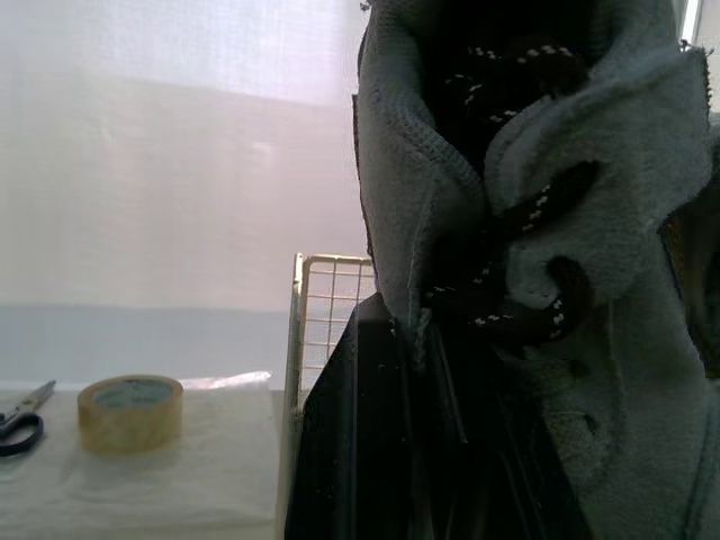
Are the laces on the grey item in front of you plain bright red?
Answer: No, the laces are black with small white flecks.
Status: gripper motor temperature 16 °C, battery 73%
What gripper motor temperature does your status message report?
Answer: 16 °C
Would you say the spot at (545, 107) is behind the tape roll located at (129, 411), depth-wise, from the camera's view? Write 1 for yes and 0 for no.
Answer: 0
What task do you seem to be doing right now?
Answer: You seem to be handling a grey shoe with your gripper, perhaps picking it up or moving it.
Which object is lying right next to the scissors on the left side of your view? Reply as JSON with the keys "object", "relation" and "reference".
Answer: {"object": "roll of tape", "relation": "next to", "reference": "scissors"}
